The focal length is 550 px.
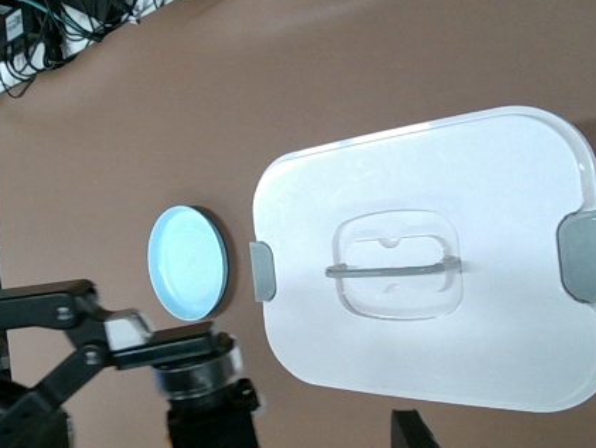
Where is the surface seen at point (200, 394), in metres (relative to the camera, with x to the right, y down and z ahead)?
(-0.045, 0.078, 0.250)

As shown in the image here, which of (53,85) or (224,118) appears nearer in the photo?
(224,118)

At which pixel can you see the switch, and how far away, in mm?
(217, 440), 253 mm

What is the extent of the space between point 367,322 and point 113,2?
2.541 feet

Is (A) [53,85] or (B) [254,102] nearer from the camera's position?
(B) [254,102]

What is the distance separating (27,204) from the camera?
1.23 meters

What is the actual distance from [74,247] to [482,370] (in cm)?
91.3

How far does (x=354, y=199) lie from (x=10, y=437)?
36.1 centimetres

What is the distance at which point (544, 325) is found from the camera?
41.9 cm

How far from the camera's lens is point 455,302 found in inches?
18.08

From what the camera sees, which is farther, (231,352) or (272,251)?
(272,251)

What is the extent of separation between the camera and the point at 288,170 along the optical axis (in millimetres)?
556

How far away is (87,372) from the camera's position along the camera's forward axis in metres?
0.24

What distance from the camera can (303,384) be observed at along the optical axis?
76.4 cm

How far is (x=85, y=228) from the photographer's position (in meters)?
1.09

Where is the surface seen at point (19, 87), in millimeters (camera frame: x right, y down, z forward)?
(-644, -316, 1222)

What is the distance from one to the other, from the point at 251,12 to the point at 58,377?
65.6cm

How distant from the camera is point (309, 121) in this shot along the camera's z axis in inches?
28.77
